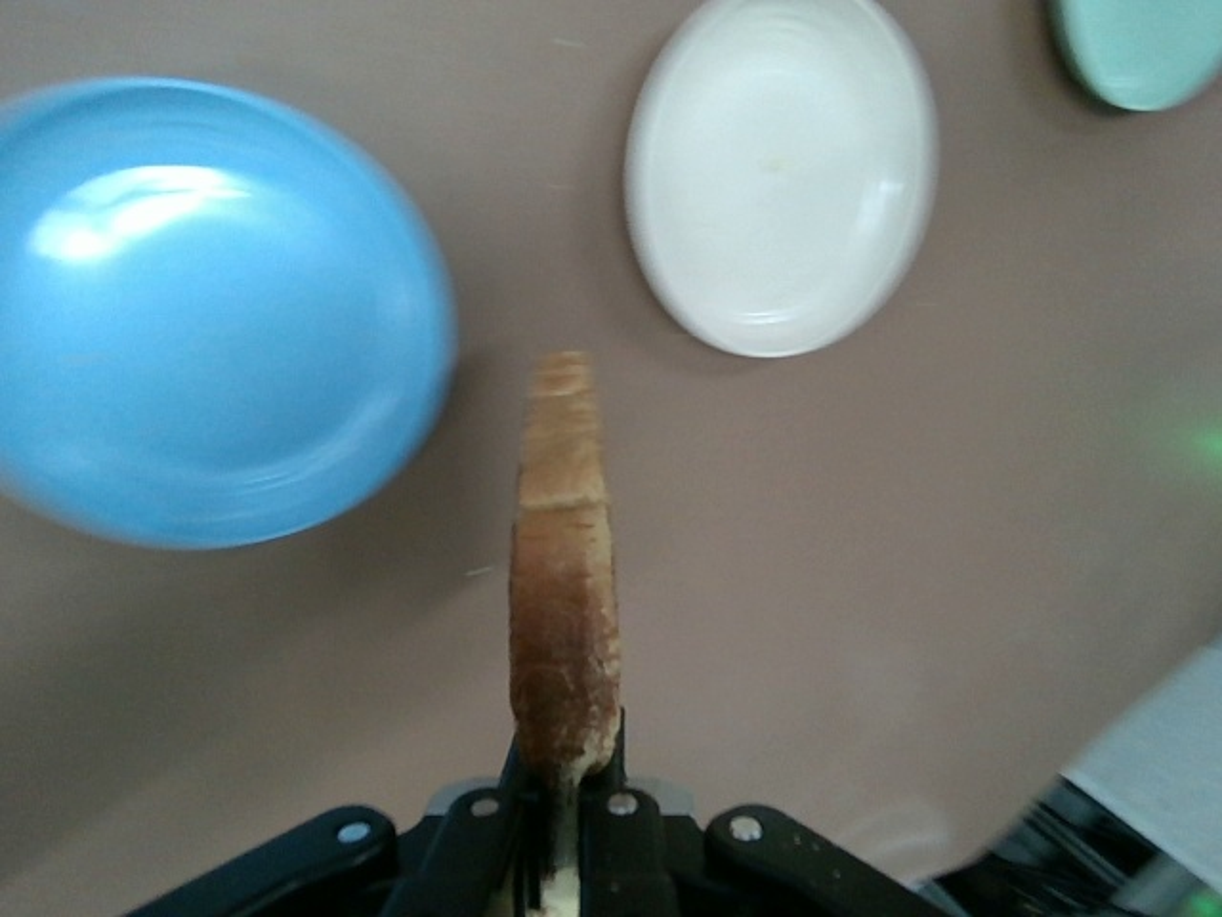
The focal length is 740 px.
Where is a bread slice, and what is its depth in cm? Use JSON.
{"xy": [562, 568], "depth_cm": 12.0}
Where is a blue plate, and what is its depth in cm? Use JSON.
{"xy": [226, 316], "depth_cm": 33.4}
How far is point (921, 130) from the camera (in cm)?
44.8
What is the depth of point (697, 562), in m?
0.510
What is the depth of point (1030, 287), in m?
0.560
